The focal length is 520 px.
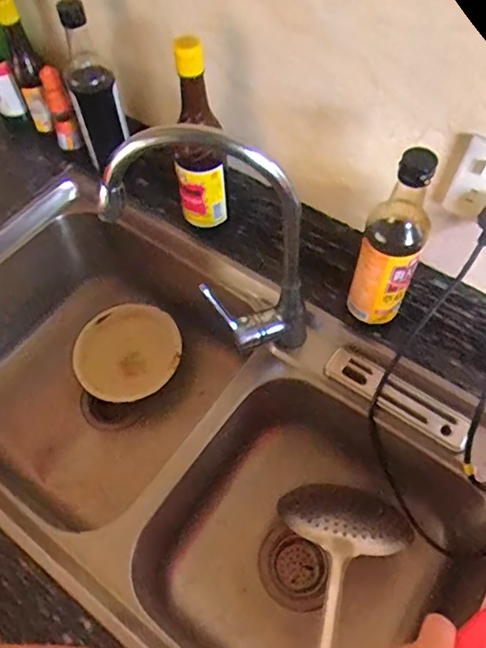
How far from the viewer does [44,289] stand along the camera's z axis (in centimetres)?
86.0

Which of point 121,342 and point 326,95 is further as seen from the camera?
point 121,342

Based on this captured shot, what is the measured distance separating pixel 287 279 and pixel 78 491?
468 millimetres

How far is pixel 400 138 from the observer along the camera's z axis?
0.51m

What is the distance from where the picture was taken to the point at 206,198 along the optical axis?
2.170 ft

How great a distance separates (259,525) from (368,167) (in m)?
0.48

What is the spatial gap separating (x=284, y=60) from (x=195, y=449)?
438mm

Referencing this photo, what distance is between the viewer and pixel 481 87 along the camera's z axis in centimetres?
43.4

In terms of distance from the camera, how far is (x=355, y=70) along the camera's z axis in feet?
1.58

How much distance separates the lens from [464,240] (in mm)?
547

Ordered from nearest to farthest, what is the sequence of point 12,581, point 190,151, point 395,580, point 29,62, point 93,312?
point 12,581
point 190,151
point 395,580
point 29,62
point 93,312

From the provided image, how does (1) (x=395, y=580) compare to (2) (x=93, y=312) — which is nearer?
(1) (x=395, y=580)

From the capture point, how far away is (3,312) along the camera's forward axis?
847 millimetres

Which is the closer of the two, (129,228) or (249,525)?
(249,525)

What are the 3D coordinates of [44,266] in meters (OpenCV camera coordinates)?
(-0.320, -0.093, 0.833)

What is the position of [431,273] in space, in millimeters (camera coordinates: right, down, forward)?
(221, -60, 604)

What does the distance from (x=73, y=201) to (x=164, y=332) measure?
253 mm

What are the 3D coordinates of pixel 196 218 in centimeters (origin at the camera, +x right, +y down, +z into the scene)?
(-6.3, -14.3, 69.8)

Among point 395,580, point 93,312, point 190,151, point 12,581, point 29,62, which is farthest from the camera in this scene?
point 93,312

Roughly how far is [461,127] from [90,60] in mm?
479

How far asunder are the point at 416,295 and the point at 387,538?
0.28 meters

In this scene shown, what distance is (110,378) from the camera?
32.69 inches

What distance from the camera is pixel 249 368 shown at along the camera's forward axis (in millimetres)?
663
